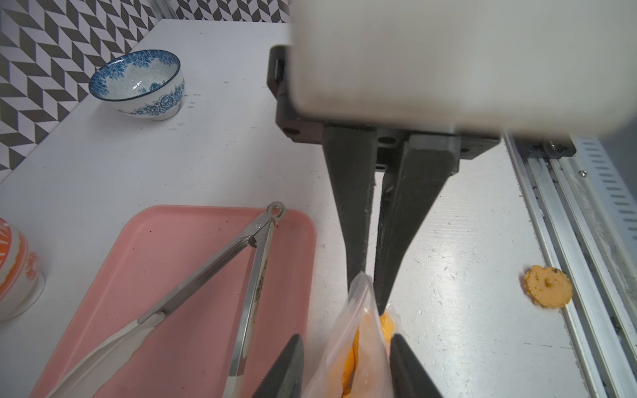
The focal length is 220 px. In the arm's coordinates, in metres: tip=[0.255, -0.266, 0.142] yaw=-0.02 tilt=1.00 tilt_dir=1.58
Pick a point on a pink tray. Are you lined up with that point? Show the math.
Pink tray: pixel (171, 238)
Going straight down, the gripper lands at: (344, 347)
Error right in the picture: about -0.199 m
Error up in the picture: about 0.103 m
Picture right, in the arm's axes = (cos(yaw), sin(yaw)) = (cos(-0.02), sin(-0.02)) = (1.000, -0.020)
Picture up, in the arm's axes = (-sin(yaw), cos(yaw)) = (0.020, 1.000)
Move = error right * picture right + error up * picture up = -0.199 * (1.000, -0.020) + 0.103 * (0.020, 1.000) = (-0.197, 0.107) m
Target = tip + move = (0.255, -0.266) + (-0.197, 0.107) = (0.058, -0.159) m
Length of the move = sqrt((-0.197)^2 + 0.107^2) = 0.224 m
Lined up (within 0.02 m)? 0.224 >= 0.02, so no
